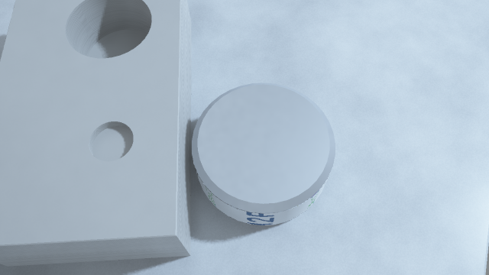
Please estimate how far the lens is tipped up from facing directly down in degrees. 26
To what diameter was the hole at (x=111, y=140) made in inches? 1
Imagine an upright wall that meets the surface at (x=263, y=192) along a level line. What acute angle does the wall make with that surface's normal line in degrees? 0
